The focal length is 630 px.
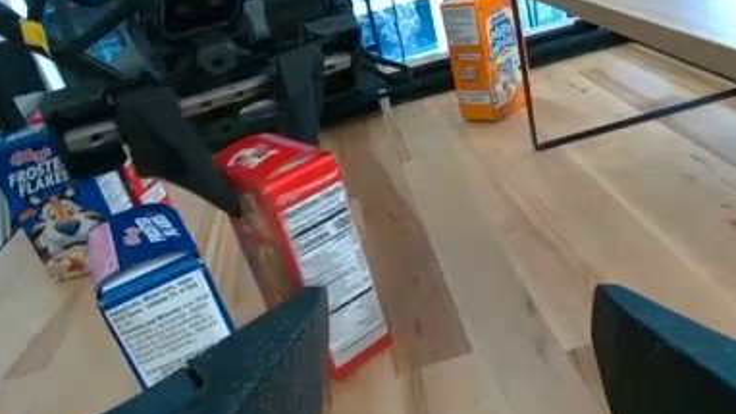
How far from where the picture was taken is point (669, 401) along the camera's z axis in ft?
0.254

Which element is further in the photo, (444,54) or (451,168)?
(444,54)

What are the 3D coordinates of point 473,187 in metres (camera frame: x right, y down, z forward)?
(0.087, -0.016, 0.508)

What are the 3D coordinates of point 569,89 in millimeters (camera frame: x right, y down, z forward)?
(214, -124, 648)

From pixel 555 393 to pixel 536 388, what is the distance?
0.034 ft

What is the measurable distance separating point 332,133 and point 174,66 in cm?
36.6

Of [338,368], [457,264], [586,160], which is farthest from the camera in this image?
[586,160]

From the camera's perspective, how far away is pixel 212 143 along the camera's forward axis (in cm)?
37.0

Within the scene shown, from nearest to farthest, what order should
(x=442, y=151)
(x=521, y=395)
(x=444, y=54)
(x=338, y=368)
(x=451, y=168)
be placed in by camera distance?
(x=521, y=395) < (x=338, y=368) < (x=451, y=168) < (x=442, y=151) < (x=444, y=54)

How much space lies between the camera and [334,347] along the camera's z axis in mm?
330

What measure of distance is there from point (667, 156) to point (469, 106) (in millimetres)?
211

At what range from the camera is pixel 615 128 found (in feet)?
1.754

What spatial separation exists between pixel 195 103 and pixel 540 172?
27.9 centimetres

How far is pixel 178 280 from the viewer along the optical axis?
241 mm

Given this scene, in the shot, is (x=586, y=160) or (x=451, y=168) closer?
(x=586, y=160)

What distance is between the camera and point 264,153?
32.3 centimetres

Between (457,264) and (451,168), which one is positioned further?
(451,168)

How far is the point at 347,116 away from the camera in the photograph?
746mm

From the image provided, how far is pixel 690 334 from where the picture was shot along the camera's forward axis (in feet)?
0.266

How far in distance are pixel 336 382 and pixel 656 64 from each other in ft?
1.677

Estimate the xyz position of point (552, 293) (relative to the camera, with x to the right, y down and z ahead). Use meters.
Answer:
(0.108, 0.051, 0.361)

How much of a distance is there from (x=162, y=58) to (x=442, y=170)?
0.272 meters

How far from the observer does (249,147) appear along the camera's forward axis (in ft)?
1.119
